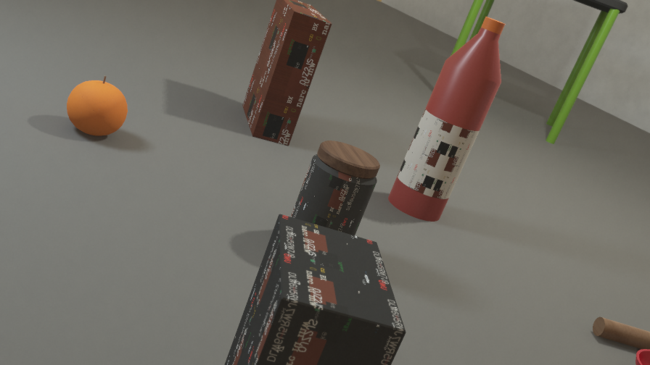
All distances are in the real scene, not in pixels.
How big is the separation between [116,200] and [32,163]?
4.20 inches

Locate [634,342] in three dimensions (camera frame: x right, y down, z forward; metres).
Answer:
(0.392, 0.203, 0.853)

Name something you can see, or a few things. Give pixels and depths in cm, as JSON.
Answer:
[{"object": "jar", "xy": [337, 187], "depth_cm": 74.8}, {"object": "bottle", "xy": [449, 125], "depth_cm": 98.3}, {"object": "box", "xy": [284, 69], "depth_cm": 108.4}]

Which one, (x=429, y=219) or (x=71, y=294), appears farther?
(x=429, y=219)

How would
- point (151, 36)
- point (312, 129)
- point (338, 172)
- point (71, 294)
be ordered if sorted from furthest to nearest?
point (151, 36) → point (312, 129) → point (338, 172) → point (71, 294)

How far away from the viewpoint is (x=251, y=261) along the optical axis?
0.723m

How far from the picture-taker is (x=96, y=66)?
1.174 m

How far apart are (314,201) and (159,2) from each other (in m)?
1.418

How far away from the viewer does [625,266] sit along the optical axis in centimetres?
117.9

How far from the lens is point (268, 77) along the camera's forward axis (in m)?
1.114

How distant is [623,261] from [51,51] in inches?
42.37

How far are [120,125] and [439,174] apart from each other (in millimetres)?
462

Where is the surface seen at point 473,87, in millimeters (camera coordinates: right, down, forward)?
(212, -135, 962)

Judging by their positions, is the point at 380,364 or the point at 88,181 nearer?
the point at 380,364

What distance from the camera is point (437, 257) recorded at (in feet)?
3.006

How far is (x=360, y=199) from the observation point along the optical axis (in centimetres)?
76.1

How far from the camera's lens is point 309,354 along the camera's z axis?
1.120ft

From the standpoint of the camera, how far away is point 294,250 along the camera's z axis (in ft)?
1.246
